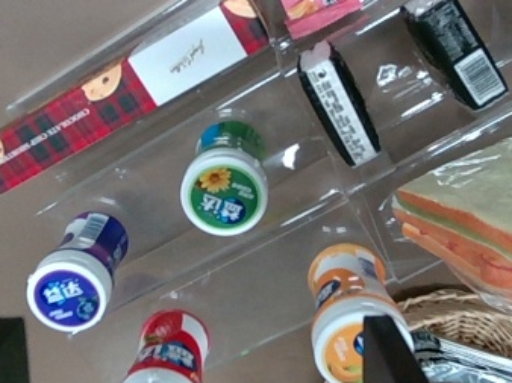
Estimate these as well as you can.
Prompt: Looking at the image, does the sandwich at (511, 212) sit to the right of the end effector?
A) Yes
B) No
Response: A

